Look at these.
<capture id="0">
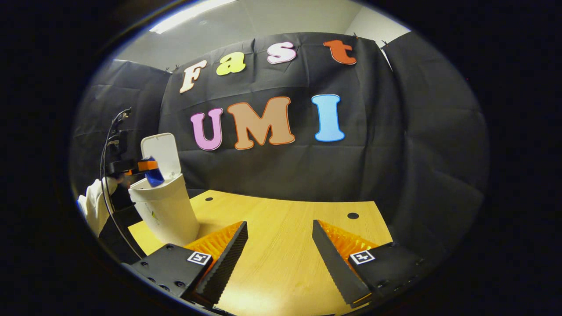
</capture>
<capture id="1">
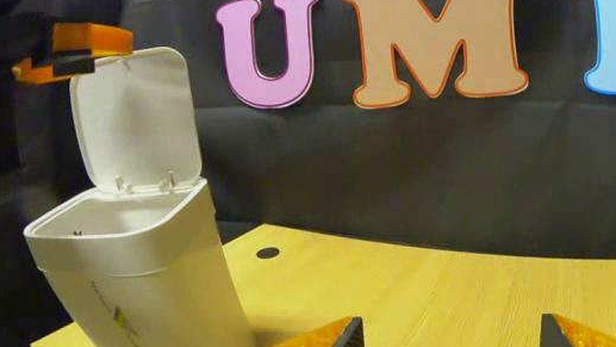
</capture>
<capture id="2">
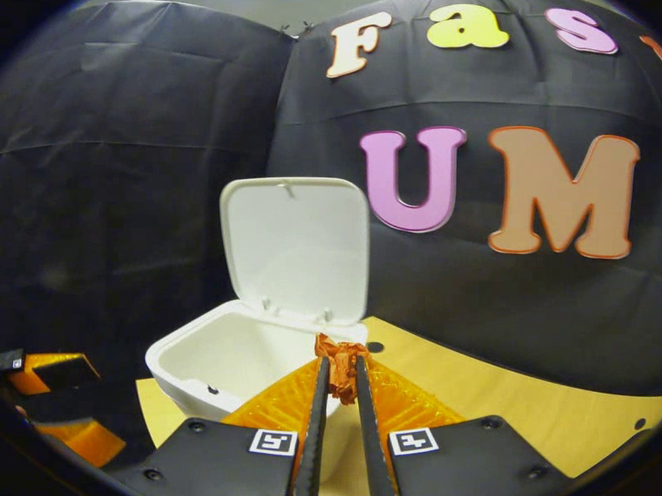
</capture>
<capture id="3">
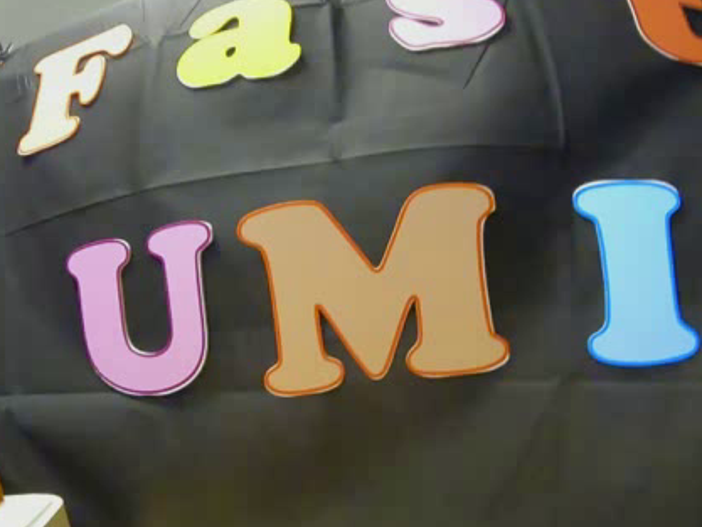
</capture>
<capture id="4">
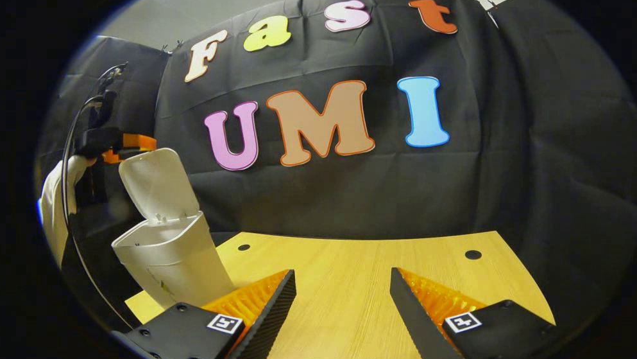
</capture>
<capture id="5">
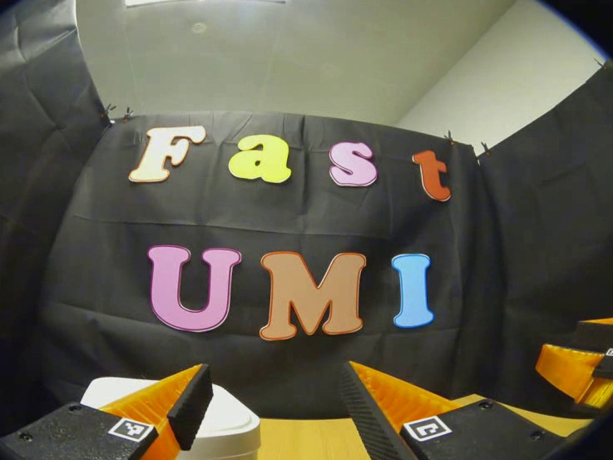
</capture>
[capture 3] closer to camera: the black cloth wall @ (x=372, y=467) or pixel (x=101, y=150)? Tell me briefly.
Should be the black cloth wall @ (x=372, y=467).
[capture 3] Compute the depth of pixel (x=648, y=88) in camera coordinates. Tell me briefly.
76.1 cm, roughly.
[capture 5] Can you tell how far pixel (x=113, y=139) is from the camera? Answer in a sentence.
That's 81.5 cm.
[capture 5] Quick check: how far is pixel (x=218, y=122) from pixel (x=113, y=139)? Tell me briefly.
46.1 cm
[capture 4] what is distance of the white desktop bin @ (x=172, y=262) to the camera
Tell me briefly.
26.9 cm from the camera.
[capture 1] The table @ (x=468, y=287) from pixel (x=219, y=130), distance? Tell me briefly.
Roughly 74.5 cm in a straight line.
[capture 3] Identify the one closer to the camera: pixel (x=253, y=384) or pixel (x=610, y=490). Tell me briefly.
Pixel (x=610, y=490).
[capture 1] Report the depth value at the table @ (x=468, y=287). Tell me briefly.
Roughly 60.7 cm.
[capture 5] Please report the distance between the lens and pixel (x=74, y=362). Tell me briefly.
48.6 cm, roughly.
